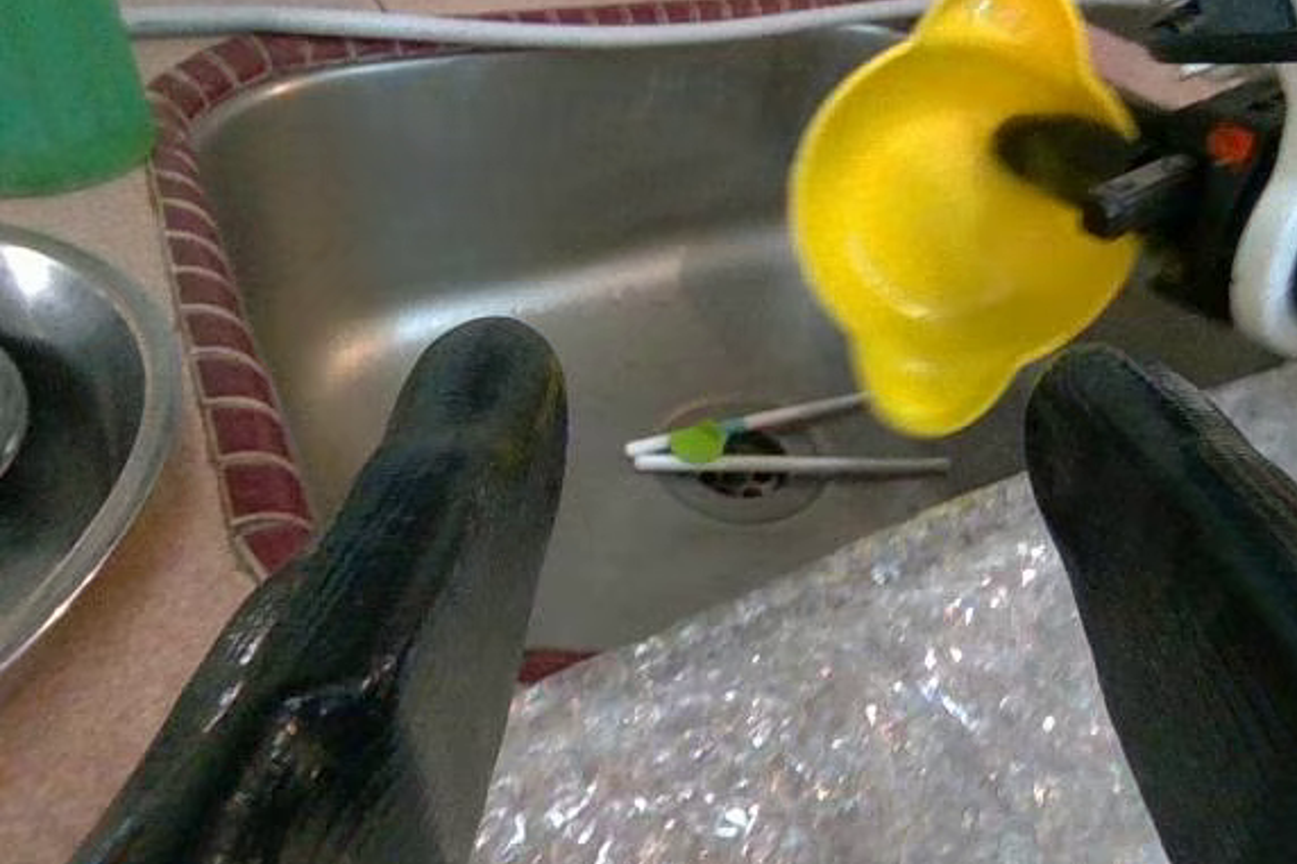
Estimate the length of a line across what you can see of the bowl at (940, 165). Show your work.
Actual size ≈ 10.5 cm
Edge pixels: (859, 69), (1081, 330)
Apparent size = √((1081 - 859)² + (330 - 69)²) = 343 px
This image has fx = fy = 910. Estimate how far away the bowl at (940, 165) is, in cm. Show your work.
Depth = focal length · actual size / apparent size = 910 · 10.5 / 343 = 27.9 cm
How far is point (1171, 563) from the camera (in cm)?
7.5
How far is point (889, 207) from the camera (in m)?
0.30
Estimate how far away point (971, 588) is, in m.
0.17
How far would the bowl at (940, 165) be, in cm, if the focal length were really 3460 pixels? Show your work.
Depth = focal length · actual size / apparent size = 3460 · 10.5 / 343 = 105.9 cm
